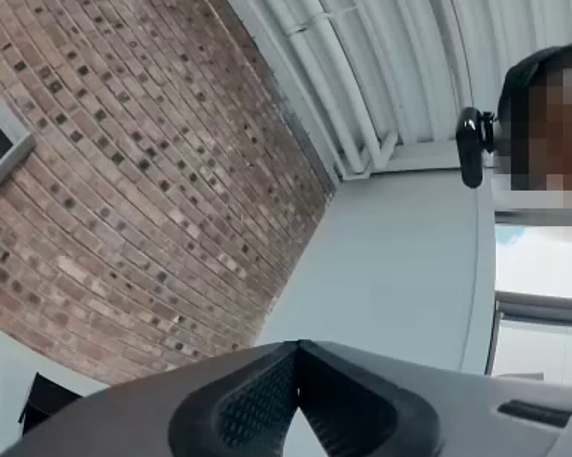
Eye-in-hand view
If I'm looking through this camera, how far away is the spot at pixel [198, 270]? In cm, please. 98
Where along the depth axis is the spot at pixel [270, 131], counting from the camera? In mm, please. 1259
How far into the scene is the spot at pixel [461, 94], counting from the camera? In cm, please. 108
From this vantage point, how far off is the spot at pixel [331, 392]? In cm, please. 8
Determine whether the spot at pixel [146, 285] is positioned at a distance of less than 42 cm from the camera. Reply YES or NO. NO.
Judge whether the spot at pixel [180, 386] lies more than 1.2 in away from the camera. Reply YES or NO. YES.
